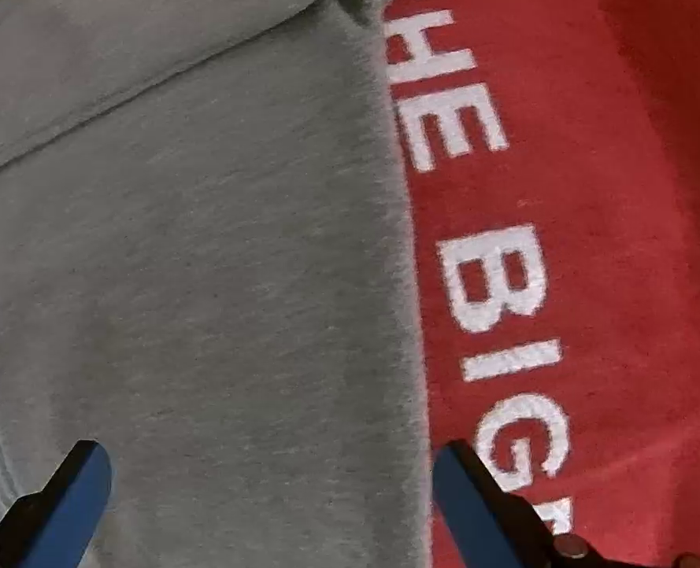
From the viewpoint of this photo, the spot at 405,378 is 0.15m away.
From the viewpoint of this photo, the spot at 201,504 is 0.17m away.
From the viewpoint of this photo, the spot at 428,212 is 0.15m away.
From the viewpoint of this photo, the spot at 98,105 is 0.18m away.
